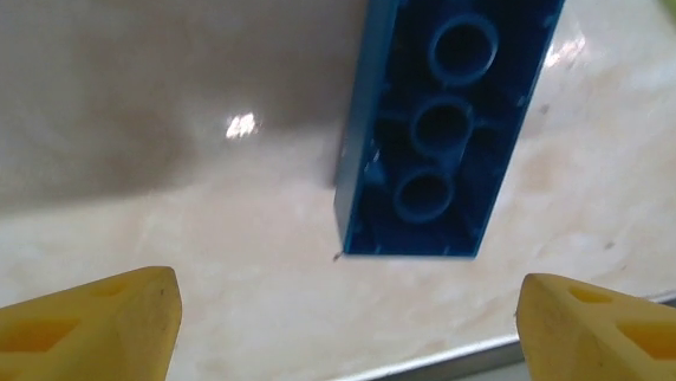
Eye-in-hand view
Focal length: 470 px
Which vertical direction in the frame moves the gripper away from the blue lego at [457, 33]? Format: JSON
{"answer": "down"}

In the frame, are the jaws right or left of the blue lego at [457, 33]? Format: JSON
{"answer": "left"}

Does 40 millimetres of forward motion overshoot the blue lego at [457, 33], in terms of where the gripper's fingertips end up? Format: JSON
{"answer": true}

